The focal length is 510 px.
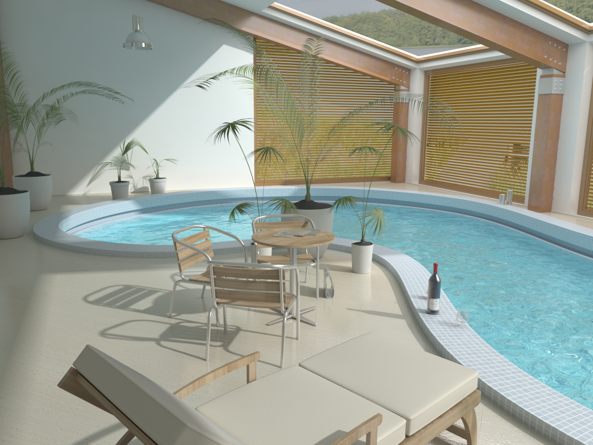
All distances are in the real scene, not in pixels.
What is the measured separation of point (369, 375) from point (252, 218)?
7928 millimetres

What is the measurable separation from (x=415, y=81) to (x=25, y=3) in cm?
928

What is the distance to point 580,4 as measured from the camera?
15.4 m

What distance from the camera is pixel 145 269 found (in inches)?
230

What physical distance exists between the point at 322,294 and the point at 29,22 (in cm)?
942

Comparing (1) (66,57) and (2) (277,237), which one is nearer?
(2) (277,237)

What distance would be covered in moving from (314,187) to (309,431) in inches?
421

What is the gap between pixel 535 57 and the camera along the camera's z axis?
9.02 meters

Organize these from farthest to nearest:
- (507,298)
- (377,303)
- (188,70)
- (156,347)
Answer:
(188,70)
(507,298)
(377,303)
(156,347)

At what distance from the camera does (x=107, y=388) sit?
5.41ft

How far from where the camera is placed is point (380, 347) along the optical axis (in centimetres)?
285

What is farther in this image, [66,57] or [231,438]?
[66,57]

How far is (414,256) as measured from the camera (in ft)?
24.6

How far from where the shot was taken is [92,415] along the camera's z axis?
2948 mm

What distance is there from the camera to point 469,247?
26.4 ft

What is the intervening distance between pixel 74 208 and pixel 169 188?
10.6ft

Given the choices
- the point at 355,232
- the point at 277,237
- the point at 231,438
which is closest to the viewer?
the point at 231,438

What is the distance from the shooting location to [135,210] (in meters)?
10.6

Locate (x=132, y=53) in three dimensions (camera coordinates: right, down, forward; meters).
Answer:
(-3.67, -3.77, 11.48)

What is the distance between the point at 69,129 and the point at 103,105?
0.91 metres

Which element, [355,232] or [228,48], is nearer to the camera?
[355,232]

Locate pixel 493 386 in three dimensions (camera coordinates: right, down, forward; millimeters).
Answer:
(1205, 1006, 3146)

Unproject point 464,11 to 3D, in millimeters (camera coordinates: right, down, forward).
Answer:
(2717, -3412, 8324)
